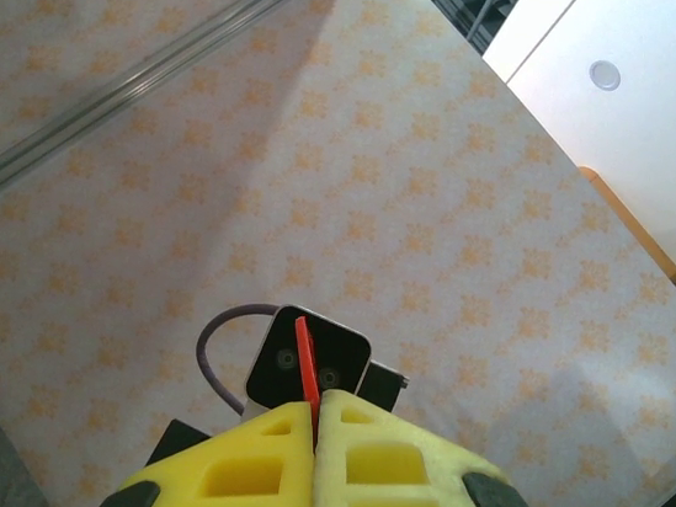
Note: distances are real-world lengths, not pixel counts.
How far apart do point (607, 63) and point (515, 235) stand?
1701 mm

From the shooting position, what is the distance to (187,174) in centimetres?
77.8

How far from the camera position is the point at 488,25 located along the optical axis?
10.085ft

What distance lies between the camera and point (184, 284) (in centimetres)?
75.4

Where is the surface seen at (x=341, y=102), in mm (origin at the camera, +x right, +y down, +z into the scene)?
(6, -255, 813)

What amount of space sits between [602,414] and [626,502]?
0.425ft

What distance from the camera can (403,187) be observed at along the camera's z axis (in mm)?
800

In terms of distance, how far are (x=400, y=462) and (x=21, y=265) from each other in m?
0.841

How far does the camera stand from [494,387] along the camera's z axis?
30.05 inches

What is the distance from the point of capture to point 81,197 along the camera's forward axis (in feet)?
2.493

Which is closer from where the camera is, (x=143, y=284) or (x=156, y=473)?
(x=156, y=473)

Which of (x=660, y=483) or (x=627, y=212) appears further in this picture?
(x=627, y=212)

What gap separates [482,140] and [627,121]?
1.695 metres

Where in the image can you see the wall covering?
(446, 191)

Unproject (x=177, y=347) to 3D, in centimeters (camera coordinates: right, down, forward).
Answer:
(-24.8, 14.5, 74.1)

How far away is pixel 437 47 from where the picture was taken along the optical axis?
83.7 cm

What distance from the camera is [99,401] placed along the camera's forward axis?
0.721 m

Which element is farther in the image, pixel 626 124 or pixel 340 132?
pixel 626 124
